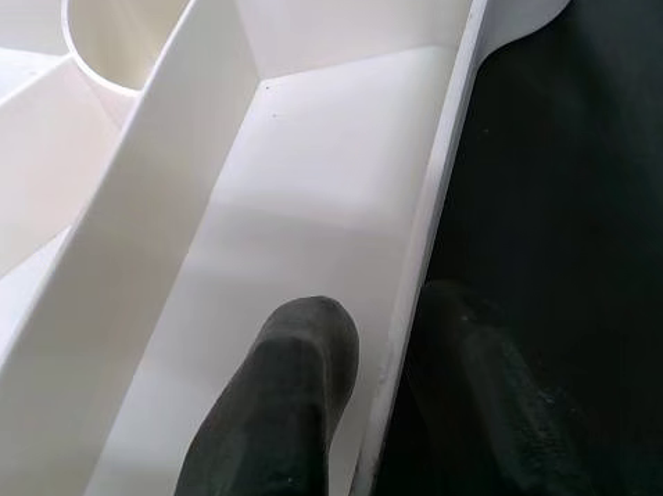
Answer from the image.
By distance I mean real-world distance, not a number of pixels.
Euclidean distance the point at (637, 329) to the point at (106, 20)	6.3 in
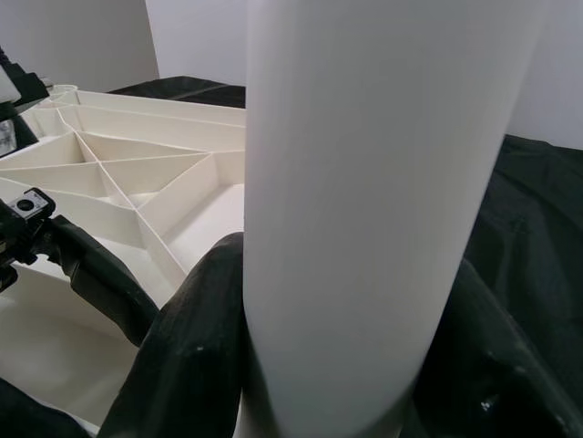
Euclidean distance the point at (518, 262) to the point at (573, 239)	2.9 in
